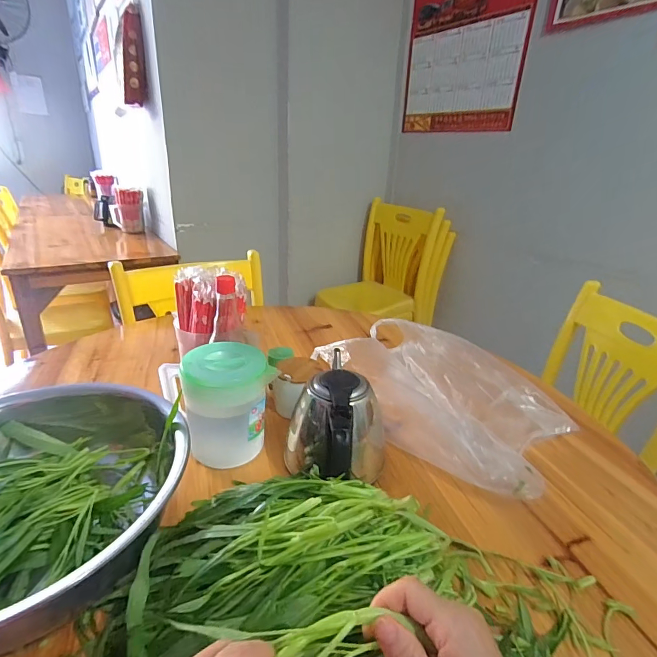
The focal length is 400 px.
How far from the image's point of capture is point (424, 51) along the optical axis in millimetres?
1562

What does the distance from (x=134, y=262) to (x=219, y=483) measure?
1.185 metres

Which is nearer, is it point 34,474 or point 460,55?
point 34,474

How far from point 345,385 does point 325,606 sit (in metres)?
0.244

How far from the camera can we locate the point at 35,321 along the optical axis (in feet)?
4.298

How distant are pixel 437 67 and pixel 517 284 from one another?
3.017 ft

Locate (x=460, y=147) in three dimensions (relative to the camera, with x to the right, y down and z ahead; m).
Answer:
(0.558, -0.769, 1.680)

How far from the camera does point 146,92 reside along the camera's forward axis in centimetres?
140.9

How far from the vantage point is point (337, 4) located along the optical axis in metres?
1.436

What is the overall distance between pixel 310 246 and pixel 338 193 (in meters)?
0.271

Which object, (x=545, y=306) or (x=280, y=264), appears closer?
(x=545, y=306)

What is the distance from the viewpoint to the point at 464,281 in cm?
191.3

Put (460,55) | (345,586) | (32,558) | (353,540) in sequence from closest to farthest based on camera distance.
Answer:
(345,586), (353,540), (32,558), (460,55)

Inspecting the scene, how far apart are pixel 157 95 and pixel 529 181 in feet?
4.485

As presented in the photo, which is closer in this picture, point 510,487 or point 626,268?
point 510,487

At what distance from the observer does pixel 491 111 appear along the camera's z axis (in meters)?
1.444

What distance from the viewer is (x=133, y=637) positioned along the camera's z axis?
0.950 ft

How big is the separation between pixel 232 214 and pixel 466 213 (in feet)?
3.376

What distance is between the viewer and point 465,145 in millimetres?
1664

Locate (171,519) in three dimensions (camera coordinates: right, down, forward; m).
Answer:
(-0.188, 0.228, 0.473)

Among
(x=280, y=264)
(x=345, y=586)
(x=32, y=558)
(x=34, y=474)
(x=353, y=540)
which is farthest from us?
(x=280, y=264)

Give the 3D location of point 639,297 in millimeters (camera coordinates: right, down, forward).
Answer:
(949, -94, 1210)

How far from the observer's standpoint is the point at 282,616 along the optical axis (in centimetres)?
30.3
